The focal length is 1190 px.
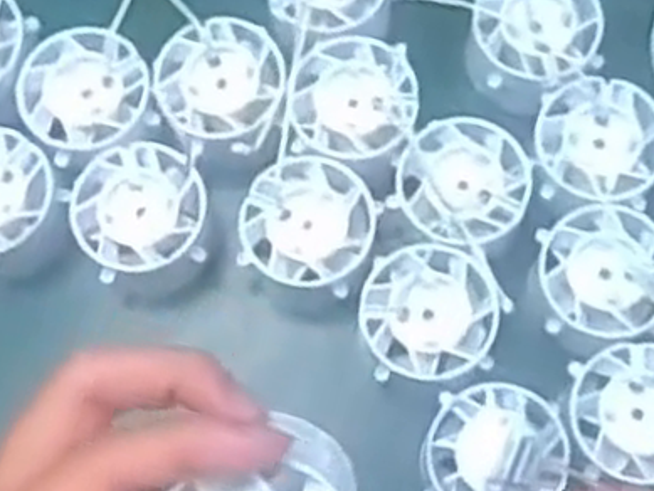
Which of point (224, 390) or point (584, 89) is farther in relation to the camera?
point (584, 89)

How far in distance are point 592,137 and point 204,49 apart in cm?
15.2

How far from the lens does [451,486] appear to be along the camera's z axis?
0.406 meters

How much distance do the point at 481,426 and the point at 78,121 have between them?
0.188 m

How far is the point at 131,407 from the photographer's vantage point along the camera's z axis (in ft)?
0.967

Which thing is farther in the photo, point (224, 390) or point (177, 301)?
point (177, 301)

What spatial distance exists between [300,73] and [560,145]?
0.335ft

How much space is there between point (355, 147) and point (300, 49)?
0.043 metres

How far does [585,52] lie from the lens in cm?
45.3

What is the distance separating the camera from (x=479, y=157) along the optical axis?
0.444 metres

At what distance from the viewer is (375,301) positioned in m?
0.430

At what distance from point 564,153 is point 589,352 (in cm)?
7.5

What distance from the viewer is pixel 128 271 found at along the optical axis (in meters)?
0.439

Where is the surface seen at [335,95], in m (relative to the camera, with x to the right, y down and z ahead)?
(0.003, -0.057, 0.450)

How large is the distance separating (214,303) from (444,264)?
3.70 inches

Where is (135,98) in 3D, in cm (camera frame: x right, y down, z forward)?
(-7.3, -5.6, 45.5)

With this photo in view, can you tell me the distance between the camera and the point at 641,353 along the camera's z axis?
0.418 meters

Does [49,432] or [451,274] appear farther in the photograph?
[451,274]

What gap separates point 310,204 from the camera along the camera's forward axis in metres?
0.442

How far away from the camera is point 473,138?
17.55 inches

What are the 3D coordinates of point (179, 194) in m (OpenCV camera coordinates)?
(-0.055, -0.019, 0.443)

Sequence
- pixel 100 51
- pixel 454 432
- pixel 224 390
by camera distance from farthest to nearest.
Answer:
pixel 100 51 > pixel 454 432 > pixel 224 390

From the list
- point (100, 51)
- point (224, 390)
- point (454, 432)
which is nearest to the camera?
point (224, 390)
